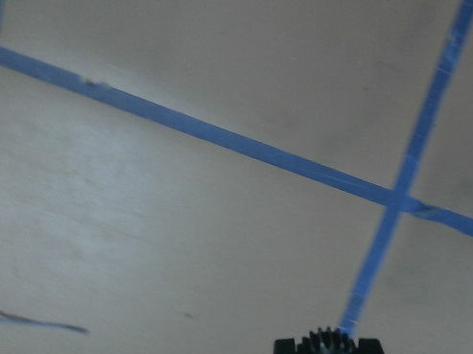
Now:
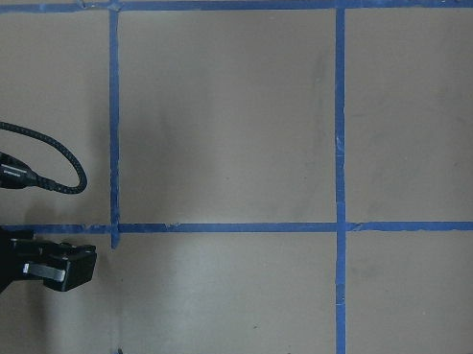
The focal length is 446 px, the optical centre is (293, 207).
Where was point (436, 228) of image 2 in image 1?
out of view
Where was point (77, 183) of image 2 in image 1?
out of view
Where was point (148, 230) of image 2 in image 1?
[46, 78]
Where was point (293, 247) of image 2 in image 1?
[297, 202]
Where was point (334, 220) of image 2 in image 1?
[387, 182]
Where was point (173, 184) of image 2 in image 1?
[118, 7]
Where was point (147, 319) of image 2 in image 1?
[2, 235]
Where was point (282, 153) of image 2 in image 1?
[342, 23]
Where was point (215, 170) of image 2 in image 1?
[206, 9]
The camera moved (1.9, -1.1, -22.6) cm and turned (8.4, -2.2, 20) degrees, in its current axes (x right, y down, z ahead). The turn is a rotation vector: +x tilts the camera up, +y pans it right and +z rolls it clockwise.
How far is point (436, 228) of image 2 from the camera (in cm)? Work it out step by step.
Match in image 1: out of view, so can't triangulate
Depth ~ 48.5 cm
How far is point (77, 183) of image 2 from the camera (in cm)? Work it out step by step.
Match in image 1: out of view, so can't triangulate
Depth ~ 48.6 cm
